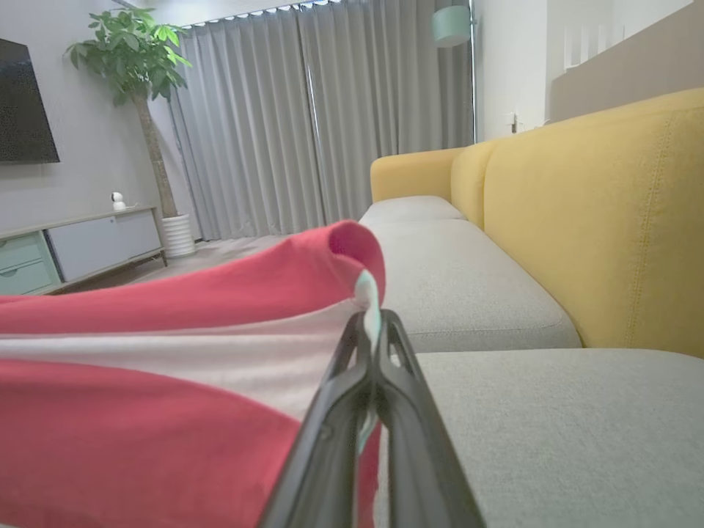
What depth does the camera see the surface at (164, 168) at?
It's 332.5 centimetres away.
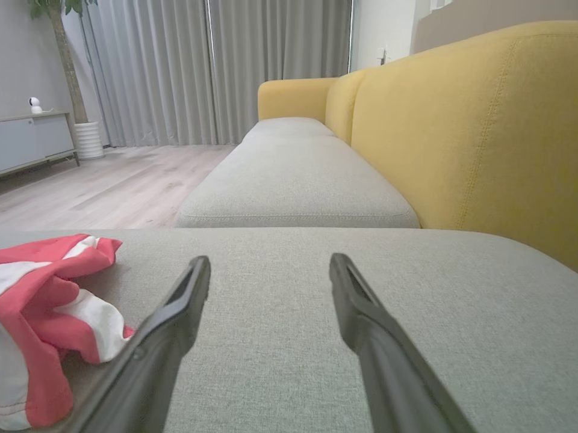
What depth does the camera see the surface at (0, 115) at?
It's 224.9 centimetres away.
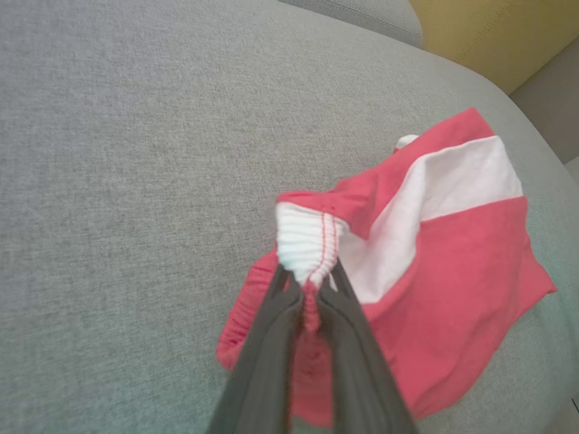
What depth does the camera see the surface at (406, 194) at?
It's 12.4 centimetres away.
